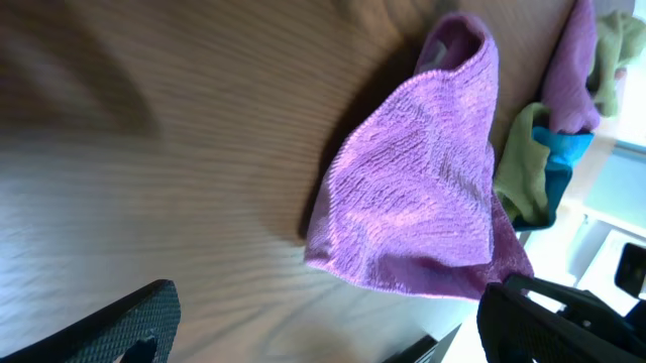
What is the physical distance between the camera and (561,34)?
0.419 meters

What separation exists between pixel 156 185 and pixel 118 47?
53 mm

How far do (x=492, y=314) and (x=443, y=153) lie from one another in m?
0.143

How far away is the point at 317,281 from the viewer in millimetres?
255

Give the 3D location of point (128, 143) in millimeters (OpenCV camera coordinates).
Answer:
(-73, -14, 120)

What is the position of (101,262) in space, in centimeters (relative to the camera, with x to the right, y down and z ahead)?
(-9.1, 3.2, 13.1)

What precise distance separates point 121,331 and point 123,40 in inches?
3.50

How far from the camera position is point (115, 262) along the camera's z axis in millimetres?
135

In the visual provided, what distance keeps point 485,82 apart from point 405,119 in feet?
0.180

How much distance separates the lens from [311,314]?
26.9cm

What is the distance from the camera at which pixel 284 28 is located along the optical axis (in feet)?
0.475

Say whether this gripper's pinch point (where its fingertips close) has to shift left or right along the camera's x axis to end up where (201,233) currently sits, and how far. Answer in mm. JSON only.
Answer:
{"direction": "left", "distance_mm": 60}

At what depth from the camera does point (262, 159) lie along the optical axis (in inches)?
6.58

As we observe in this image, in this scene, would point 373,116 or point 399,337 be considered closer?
point 373,116

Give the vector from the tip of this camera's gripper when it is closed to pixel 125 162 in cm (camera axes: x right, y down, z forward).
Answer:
(-7.4, -4.1, 2.7)

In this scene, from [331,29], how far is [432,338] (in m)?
0.633

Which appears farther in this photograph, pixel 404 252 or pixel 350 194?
pixel 404 252

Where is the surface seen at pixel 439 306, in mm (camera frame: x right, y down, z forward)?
(201, 217, 574)

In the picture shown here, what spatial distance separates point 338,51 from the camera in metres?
0.173

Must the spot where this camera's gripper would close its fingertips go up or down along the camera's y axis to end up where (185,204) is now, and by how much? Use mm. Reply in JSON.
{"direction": "up", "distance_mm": 24}

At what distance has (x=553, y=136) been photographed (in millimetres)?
434

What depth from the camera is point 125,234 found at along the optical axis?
5.25 inches

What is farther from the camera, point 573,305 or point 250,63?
point 573,305

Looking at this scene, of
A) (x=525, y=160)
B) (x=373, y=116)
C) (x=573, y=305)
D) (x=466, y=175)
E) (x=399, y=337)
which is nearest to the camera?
(x=373, y=116)

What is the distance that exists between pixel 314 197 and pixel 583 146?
0.459 m

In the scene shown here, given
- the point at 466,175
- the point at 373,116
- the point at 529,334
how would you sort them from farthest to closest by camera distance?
the point at 466,175 > the point at 373,116 > the point at 529,334

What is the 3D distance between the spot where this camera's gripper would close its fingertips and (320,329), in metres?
0.220
